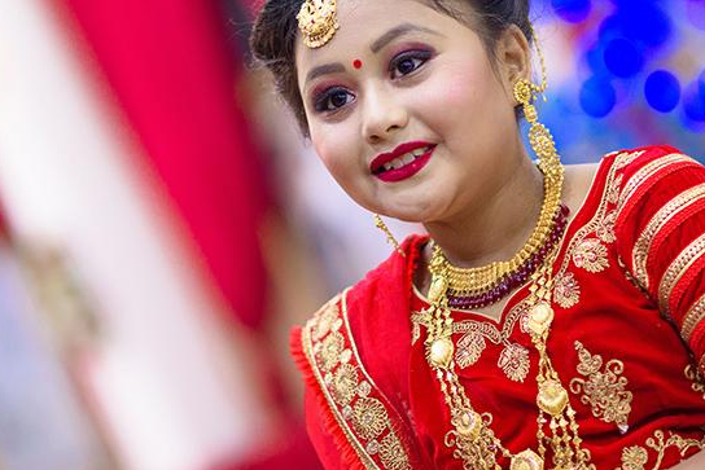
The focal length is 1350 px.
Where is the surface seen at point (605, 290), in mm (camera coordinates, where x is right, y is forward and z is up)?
(220, 1179, -48)

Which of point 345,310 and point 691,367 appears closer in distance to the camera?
point 691,367

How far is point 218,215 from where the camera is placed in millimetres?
5499

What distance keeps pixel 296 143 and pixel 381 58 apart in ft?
14.5

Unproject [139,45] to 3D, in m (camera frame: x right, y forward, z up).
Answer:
(-0.88, 5.56, 0.78)

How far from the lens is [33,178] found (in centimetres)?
577

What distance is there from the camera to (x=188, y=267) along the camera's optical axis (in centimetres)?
593

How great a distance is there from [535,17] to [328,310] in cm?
38

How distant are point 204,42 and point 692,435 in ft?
14.7

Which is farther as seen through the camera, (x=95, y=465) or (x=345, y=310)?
(x=95, y=465)

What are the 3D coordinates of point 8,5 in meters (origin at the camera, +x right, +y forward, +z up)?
(-1.50, 5.83, 1.00)

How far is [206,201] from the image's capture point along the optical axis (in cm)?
551

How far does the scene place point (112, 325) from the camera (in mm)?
5706

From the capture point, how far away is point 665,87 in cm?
335

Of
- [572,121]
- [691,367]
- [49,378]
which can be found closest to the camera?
[691,367]

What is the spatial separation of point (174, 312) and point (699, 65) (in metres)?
2.77

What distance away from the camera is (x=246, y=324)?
559cm

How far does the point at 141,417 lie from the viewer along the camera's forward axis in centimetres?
567

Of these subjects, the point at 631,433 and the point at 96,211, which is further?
the point at 96,211

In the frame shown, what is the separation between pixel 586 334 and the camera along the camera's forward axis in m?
1.18

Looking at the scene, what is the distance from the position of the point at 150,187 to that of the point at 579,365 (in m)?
4.85

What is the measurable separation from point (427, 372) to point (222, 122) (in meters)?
4.27

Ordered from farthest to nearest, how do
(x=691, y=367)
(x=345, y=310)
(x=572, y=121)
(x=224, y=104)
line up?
(x=224, y=104), (x=572, y=121), (x=345, y=310), (x=691, y=367)
